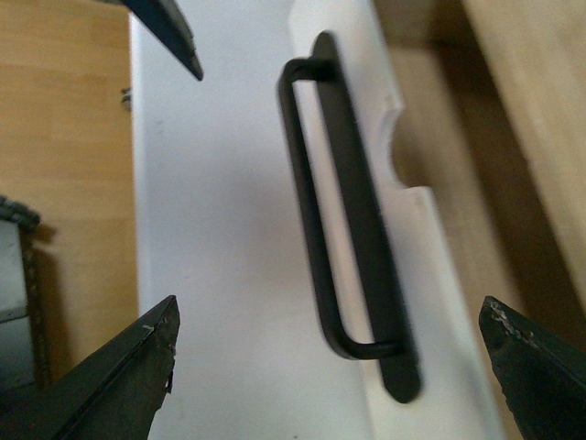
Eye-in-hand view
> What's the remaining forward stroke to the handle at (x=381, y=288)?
The approach depth from the fingertips to the handle at (x=381, y=288) is about 2.3 inches.
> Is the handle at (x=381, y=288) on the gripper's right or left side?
Measured against the claw, the handle at (x=381, y=288) lies right.
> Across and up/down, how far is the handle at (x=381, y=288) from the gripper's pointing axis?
The sideways and vertical offset from the gripper's axis to the handle at (x=381, y=288) is 1.3 inches right and 1.7 inches down.
